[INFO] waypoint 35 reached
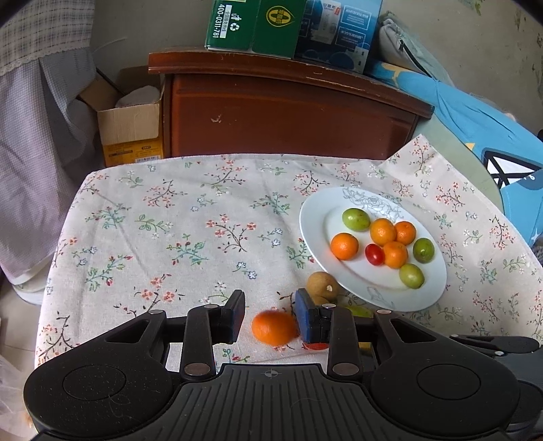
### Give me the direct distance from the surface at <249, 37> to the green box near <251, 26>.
About 14 millimeters

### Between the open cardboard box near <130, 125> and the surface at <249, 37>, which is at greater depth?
The open cardboard box near <130, 125>

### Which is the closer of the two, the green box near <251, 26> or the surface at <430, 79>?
The green box near <251, 26>

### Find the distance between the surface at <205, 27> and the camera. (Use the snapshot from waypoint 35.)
About 491 millimeters

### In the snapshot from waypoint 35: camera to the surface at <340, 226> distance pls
About 300 millimeters

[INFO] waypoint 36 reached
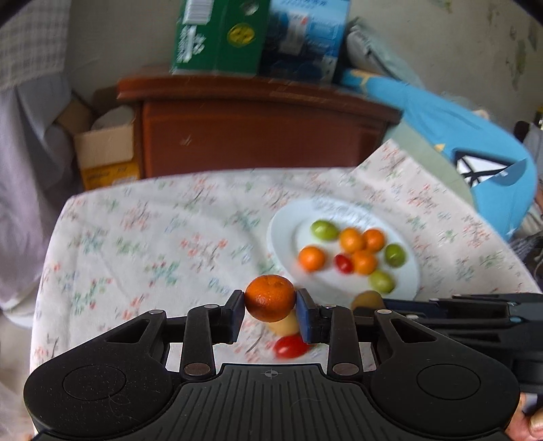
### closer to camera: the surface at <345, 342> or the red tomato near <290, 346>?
The surface at <345, 342>

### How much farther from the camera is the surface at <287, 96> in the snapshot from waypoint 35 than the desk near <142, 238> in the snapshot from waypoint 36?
48 millimeters

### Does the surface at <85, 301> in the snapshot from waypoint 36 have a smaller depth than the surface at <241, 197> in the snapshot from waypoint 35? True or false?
True

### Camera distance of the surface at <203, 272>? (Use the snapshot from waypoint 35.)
About 224 millimeters

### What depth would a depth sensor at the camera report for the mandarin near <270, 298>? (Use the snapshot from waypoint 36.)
About 144 millimeters

